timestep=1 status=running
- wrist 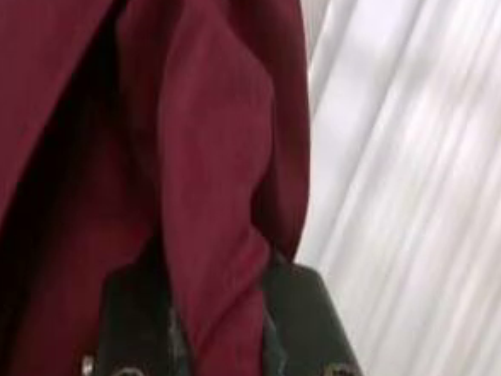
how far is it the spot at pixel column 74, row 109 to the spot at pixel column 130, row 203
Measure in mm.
24
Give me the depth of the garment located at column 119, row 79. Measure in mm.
131
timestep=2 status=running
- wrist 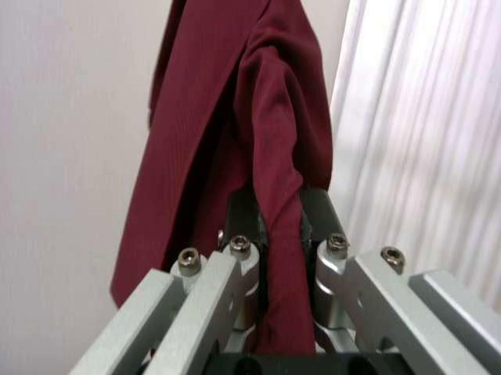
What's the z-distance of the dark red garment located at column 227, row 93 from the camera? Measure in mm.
136
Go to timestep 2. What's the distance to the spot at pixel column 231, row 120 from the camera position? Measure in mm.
139
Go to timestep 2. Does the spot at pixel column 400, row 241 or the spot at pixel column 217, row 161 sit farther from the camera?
spot at pixel column 400, row 241
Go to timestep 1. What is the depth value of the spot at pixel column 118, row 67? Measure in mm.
131
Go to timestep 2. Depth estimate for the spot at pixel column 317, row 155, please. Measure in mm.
140
